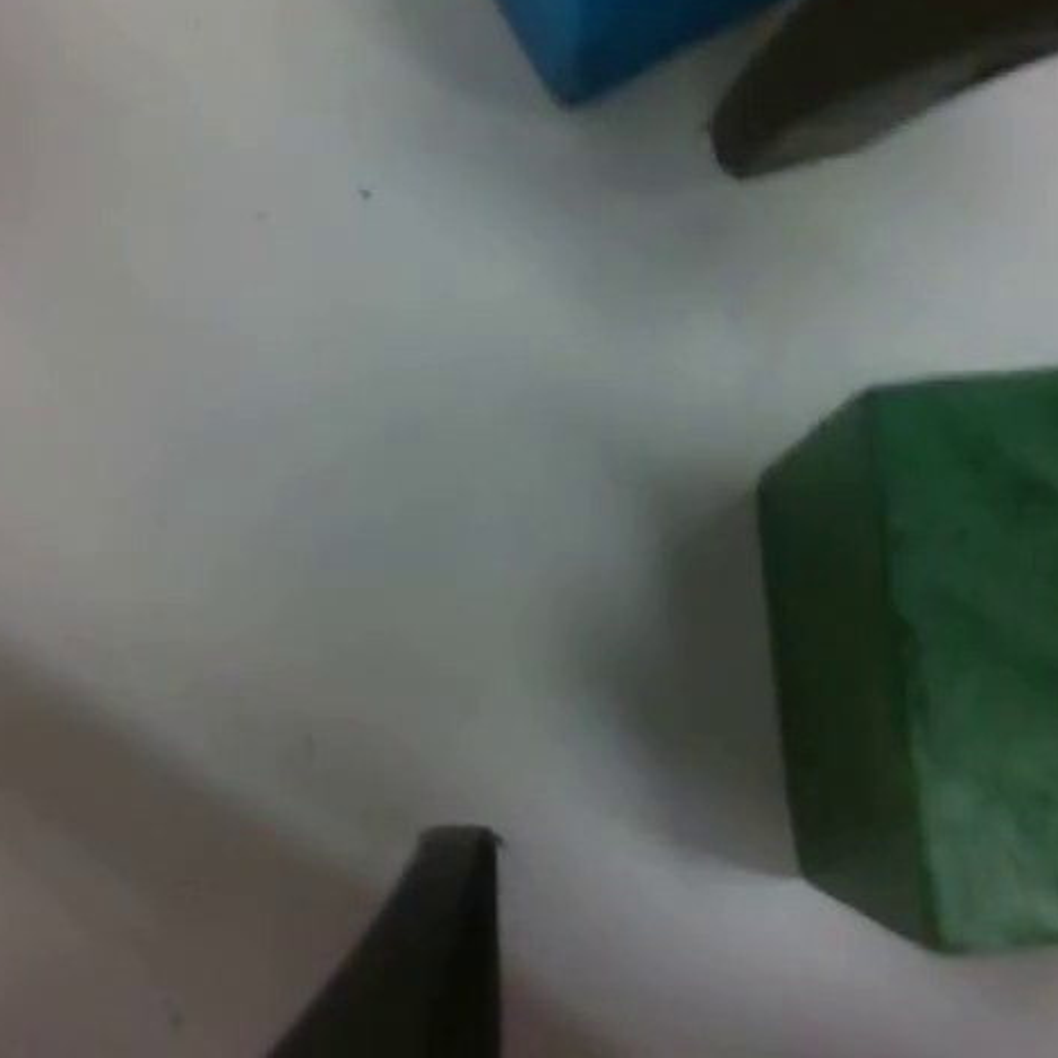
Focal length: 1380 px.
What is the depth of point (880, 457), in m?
0.122
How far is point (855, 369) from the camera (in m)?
0.174
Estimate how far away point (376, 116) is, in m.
0.177
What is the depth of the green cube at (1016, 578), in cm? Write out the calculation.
True size ≈ 4.8 cm
Edges: (999, 375), (1047, 942)
Size in pixels = √((1047 − 999)² + (942 − 375)²) = 569 px
Depth = focal length × true size / size in pixels = 1380 × 4.8 / 569 = 11.6 cm
